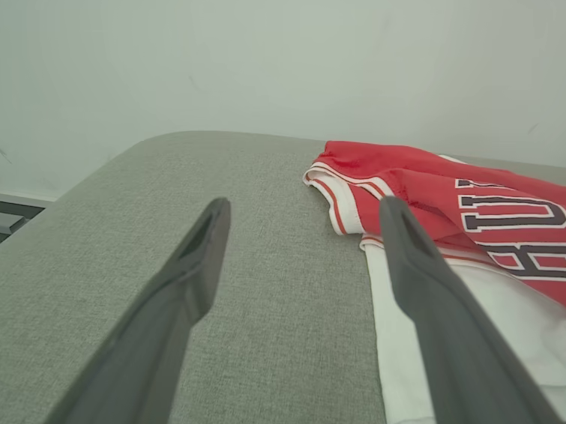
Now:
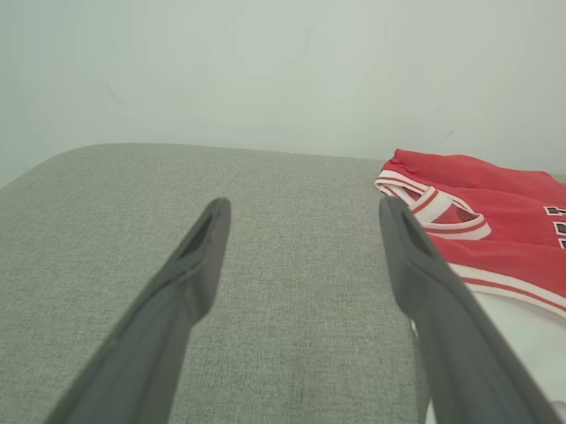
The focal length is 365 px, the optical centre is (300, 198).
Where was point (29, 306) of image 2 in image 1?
[134, 281]
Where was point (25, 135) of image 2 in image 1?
[111, 120]
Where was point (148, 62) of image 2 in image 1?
[227, 52]
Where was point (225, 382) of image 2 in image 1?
[324, 372]
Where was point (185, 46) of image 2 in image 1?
[264, 35]
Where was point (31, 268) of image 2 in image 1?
[133, 246]
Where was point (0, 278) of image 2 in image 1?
[106, 253]
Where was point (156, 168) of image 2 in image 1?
[238, 155]
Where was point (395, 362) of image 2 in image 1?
hidden
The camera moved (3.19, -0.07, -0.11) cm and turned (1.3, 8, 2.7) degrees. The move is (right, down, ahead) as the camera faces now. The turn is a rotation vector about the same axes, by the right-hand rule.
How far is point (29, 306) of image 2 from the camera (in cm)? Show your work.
Same point in image 1: (134, 281)
Lens distortion: too large to triangulate
Depth ≈ 23.5 cm
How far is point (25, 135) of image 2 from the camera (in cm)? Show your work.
Same point in image 1: (111, 120)
Lens distortion: too large to triangulate
Depth ≈ 63.8 cm
